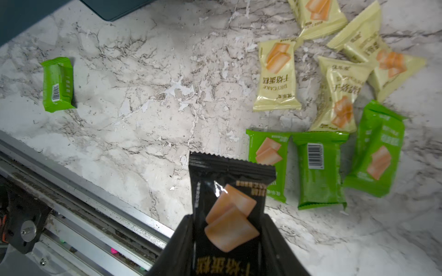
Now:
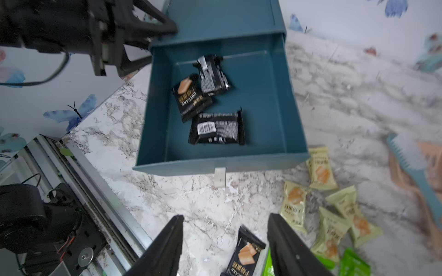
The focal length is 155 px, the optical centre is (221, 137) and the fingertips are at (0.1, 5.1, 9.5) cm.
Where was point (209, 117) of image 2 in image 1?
out of view
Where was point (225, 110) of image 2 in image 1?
out of view
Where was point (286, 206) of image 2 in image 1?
[266, 80]
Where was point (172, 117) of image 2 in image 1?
out of view
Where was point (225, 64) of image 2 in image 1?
out of view
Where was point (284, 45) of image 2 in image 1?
out of view
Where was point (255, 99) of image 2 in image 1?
out of view
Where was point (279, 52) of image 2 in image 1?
out of view
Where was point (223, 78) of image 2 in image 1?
out of view
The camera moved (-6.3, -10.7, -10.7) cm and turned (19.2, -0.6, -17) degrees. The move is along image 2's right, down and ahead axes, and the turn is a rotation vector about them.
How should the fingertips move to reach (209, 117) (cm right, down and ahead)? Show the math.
Same point in image 1: out of view, so can't triangulate
Estimated depth ≈ 22.2 cm
Right of the camera ≈ -1.8 cm
Down from the camera ≈ -2.6 cm
Offset = (right, down, depth) − fingertips = (-1.8, -2.6, 22.2) − (0.1, 5.1, 9.5) = (-1.9, -7.7, 12.7) cm
Is that point where the fingertips would close? no
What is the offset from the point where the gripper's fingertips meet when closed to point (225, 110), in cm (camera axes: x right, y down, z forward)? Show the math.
Same point in image 1: out of view, so can't triangulate
Estimated depth ≈ 24.1 cm
Right of the camera ≈ 0.6 cm
Down from the camera ≈ -3.8 cm
Offset = (right, down, depth) − fingertips = (0.6, -3.8, 24.1) − (0.1, 5.1, 9.5) = (0.5, -8.9, 14.6) cm
Is that point where the fingertips would close? no
